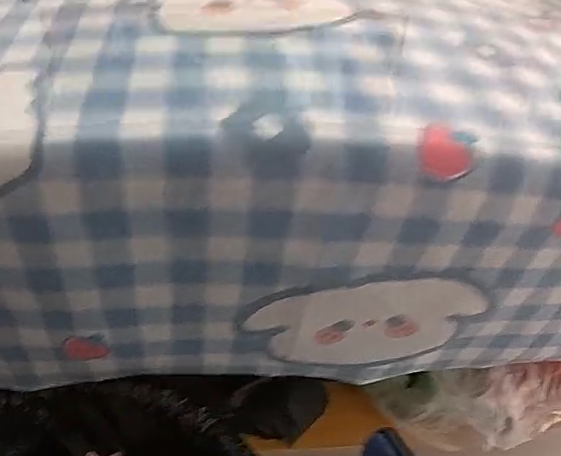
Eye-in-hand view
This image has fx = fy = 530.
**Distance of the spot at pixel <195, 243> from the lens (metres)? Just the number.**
0.198

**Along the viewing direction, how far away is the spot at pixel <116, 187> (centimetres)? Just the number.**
17.3

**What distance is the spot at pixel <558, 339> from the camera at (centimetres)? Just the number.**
29.2

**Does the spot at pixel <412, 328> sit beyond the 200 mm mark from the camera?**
yes

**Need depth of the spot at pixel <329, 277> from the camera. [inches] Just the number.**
8.7

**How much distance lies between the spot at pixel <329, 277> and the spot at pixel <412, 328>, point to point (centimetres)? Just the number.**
6.6

